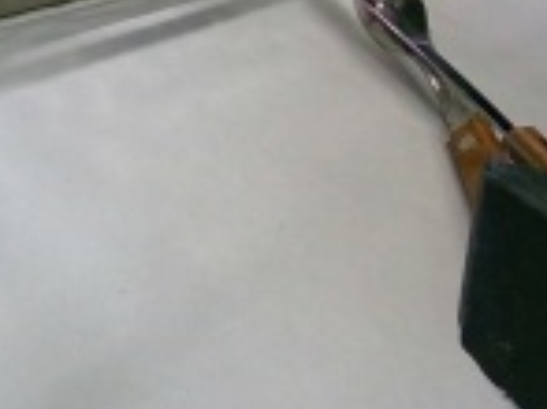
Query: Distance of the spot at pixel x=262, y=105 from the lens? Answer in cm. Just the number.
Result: 25.8
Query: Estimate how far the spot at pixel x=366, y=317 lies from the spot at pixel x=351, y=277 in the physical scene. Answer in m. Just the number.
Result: 0.013
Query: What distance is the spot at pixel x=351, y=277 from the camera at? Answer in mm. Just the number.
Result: 223
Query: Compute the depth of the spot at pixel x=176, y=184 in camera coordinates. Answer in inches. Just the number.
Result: 8.6
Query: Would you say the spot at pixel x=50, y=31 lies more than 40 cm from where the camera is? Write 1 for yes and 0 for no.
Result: 0
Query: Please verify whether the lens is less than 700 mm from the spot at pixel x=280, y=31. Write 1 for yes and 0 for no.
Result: 1
